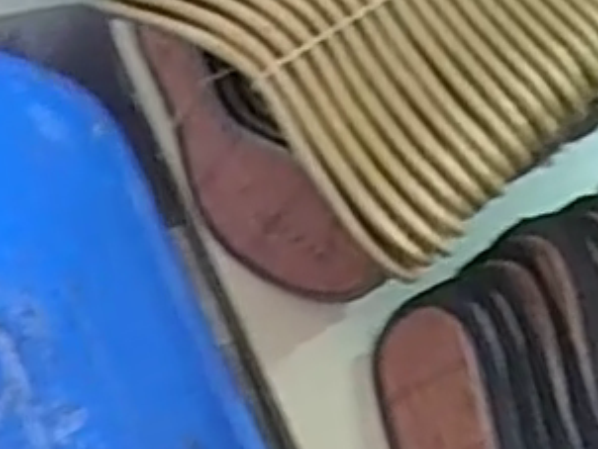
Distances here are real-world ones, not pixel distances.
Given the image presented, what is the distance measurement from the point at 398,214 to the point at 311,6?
4.82 inches

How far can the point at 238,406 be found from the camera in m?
0.612

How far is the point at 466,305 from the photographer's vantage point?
0.590m

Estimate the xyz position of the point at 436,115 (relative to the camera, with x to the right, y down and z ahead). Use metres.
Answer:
(0.064, -0.050, 0.542)

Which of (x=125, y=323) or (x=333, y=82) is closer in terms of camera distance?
(x=333, y=82)

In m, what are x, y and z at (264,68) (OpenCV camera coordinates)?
(-0.016, -0.074, 0.555)

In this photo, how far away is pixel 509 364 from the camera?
1.870 ft

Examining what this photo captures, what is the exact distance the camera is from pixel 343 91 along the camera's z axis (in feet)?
1.804

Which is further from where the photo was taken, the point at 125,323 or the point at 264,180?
the point at 125,323

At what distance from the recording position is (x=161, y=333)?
25.88 inches

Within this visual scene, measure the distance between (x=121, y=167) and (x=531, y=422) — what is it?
0.263 metres

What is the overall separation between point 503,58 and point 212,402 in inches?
9.13

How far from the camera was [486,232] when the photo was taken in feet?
2.089

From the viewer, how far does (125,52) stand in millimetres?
692

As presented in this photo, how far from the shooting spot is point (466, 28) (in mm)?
568

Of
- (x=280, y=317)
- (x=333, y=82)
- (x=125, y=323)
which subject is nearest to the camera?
(x=333, y=82)

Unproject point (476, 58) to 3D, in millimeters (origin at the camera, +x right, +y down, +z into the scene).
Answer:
(85, -80, 558)

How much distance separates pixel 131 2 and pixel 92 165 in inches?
4.73

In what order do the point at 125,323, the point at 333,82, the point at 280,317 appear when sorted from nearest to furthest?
the point at 333,82 < the point at 280,317 < the point at 125,323

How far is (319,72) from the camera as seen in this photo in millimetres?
554

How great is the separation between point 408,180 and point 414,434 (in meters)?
0.136

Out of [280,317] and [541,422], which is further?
[280,317]

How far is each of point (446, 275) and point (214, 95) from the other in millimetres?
157
